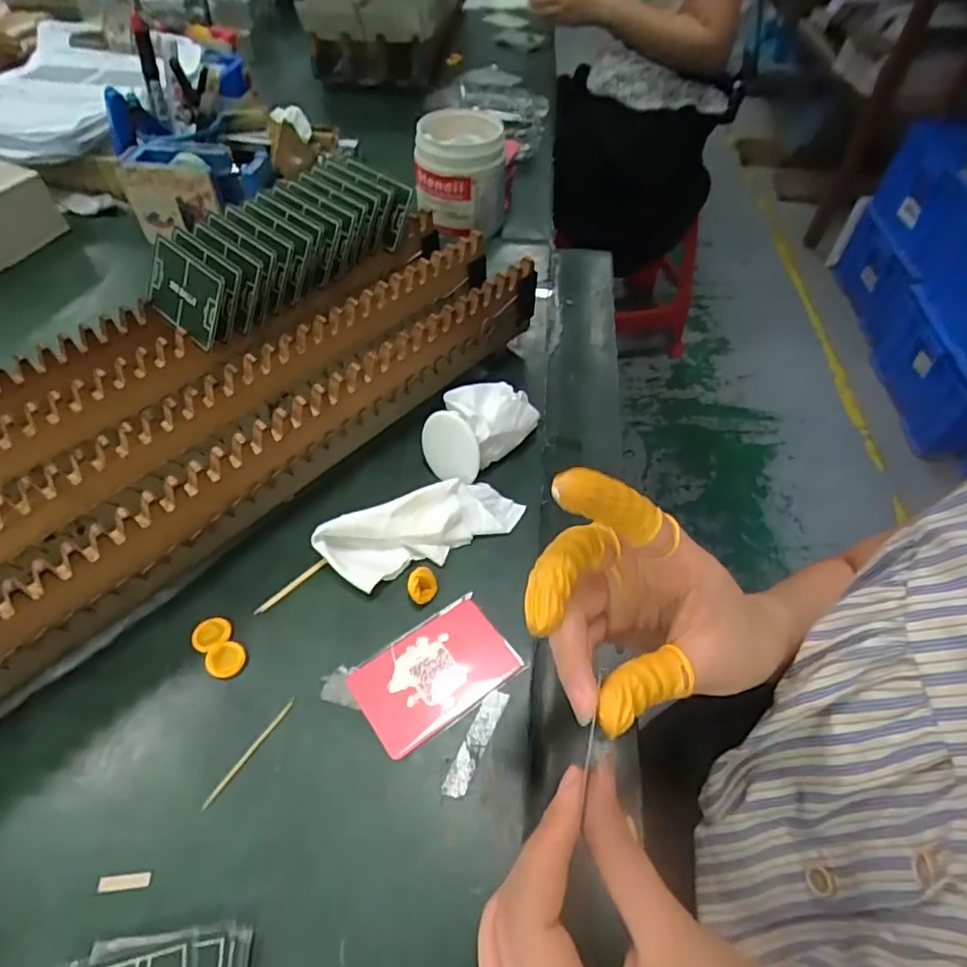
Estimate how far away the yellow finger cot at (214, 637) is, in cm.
34.4
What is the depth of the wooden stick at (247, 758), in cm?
30.4
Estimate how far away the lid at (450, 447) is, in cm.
40.7
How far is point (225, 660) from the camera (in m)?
0.331
